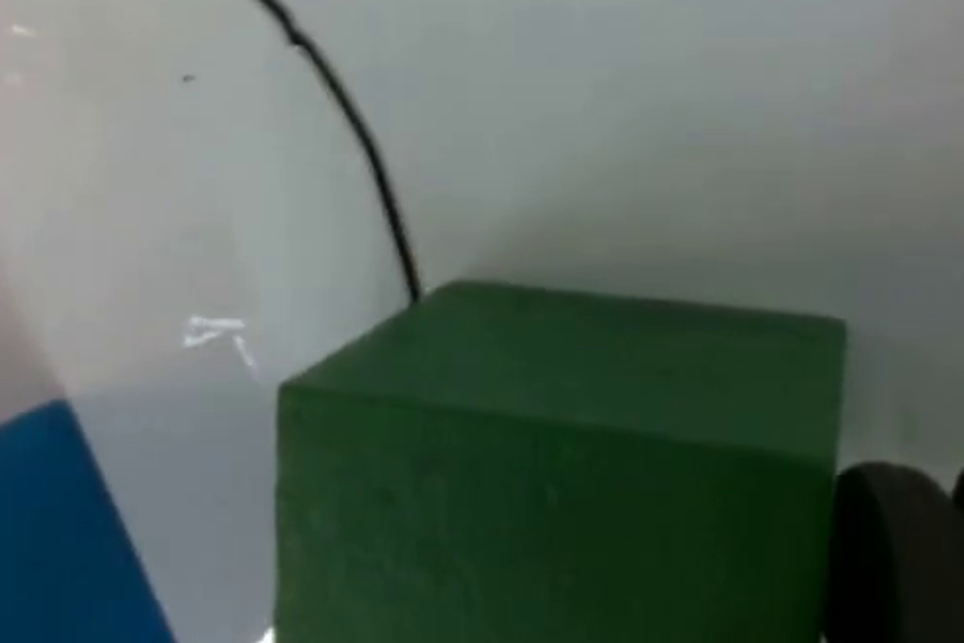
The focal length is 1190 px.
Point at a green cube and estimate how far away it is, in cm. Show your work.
Pixel: (528, 475)
Opposite edges: (280, 472), (833, 472)
Span in the image = 833 - 280 = 553 px
Physical span ≈ 5.0 cm
Distance = focal length · physical span / span in the image = 1190 · 5.0 / 553 = 10.8 cm
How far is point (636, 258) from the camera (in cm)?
15.2
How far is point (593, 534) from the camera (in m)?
0.102
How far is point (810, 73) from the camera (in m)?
0.142
